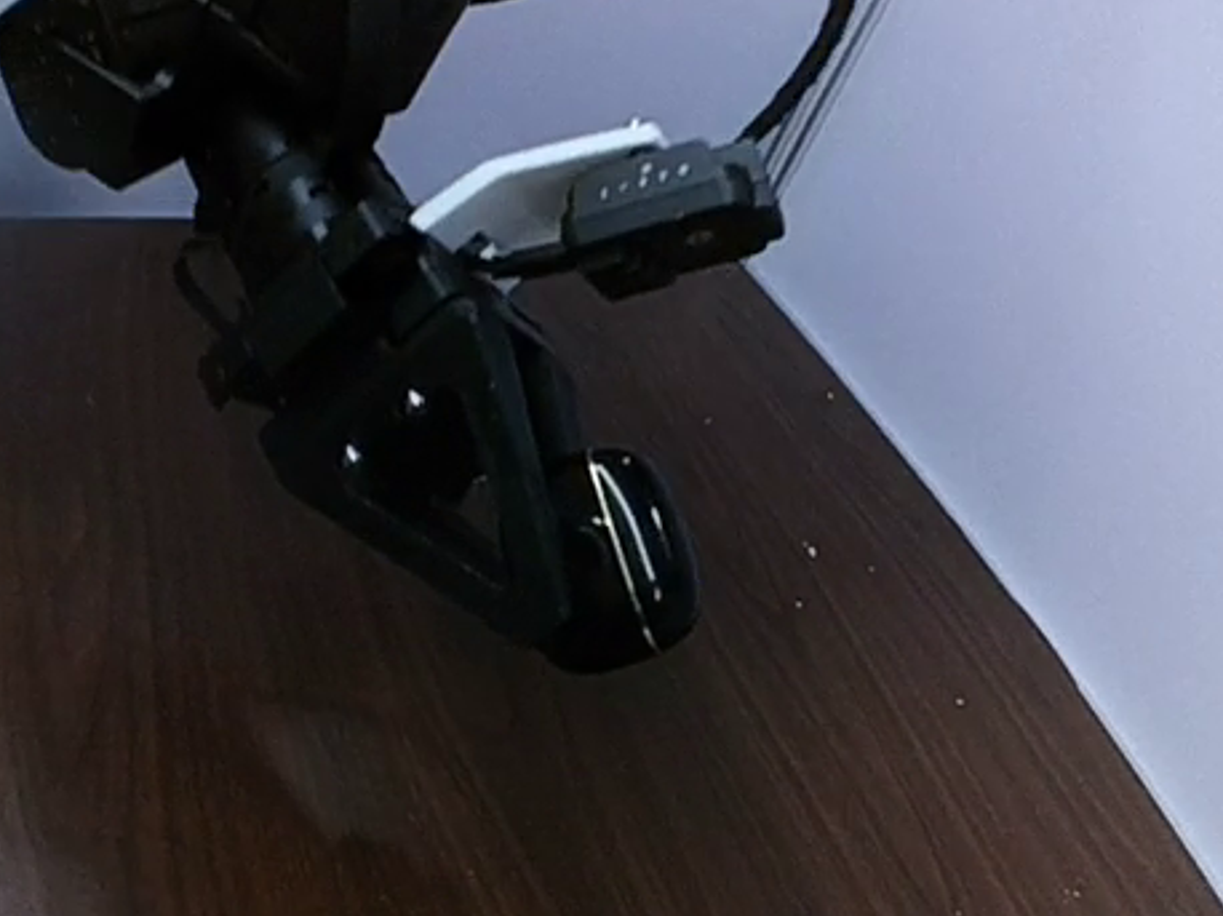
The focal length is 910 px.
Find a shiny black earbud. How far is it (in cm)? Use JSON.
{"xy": [626, 538], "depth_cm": 21.0}
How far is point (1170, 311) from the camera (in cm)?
56.5
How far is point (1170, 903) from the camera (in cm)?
49.0
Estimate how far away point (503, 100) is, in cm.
69.4
